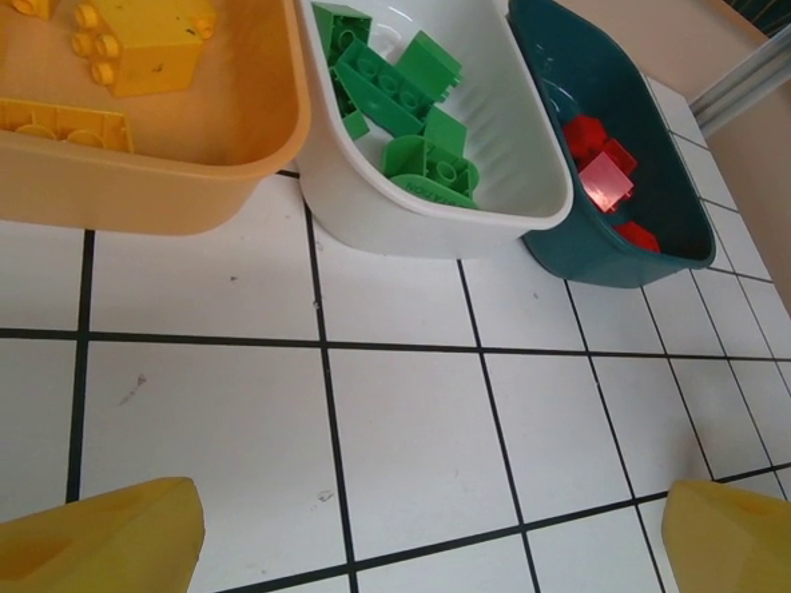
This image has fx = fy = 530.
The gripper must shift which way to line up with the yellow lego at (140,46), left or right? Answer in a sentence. To grasp the yellow lego at (140,46), the jaws have to slide left.
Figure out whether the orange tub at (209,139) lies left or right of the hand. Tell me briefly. The orange tub at (209,139) lies to the gripper's left.
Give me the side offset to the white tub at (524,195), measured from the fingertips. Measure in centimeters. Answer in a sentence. In the left-right direction, the white tub at (524,195) is displaced from the claw by 6 centimeters right.
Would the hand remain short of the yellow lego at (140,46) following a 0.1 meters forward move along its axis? yes
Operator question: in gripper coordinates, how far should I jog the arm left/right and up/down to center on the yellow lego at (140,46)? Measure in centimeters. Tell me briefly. Shift 13 centimeters left and 8 centimeters up.
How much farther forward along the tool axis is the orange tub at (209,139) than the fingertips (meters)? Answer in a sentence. Along the gripper's pointing direction, the orange tub at (209,139) lies ahead of the fingertips by 0.20 meters.
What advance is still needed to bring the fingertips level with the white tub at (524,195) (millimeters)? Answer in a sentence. Projected onto the approach axis, the distance from the fingertips to the white tub at (524,195) comes to 271 millimeters.
